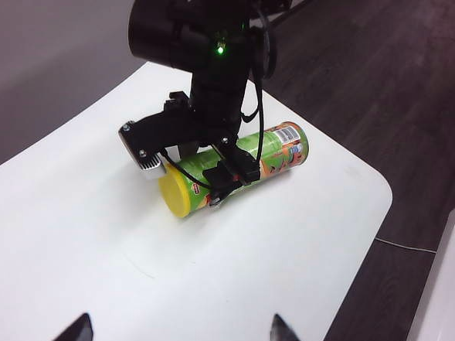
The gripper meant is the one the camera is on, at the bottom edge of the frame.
What's the approach distance from the fingertips to the can at pixel (286, 146) in cm?
37.6
From the tips of the fingers, how far forward along the approach axis is the yellow lid at pixel (172, 185) in cm?
29.5
teleop check: sideways distance from claw to the can at pixel (286, 146) in cm? Use signs: + is right.
+10.2
Compute the lateral displacement of the yellow lid at pixel (172, 185) from the center of the fingertips. Give it in cm. Positive means right.
-4.3
